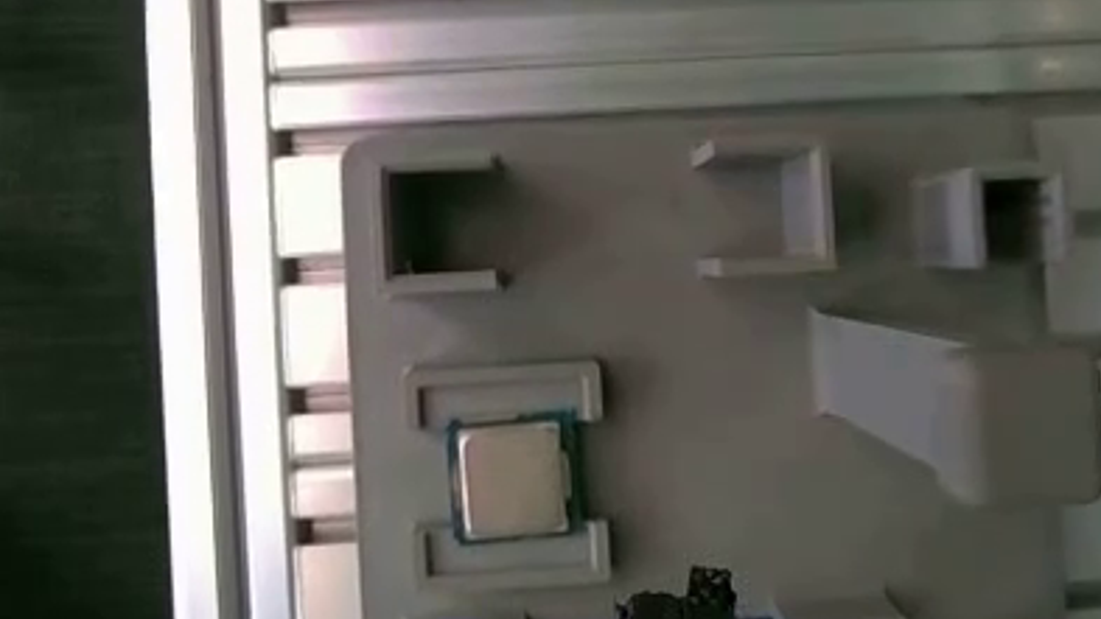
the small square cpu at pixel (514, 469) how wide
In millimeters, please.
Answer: 37 mm.
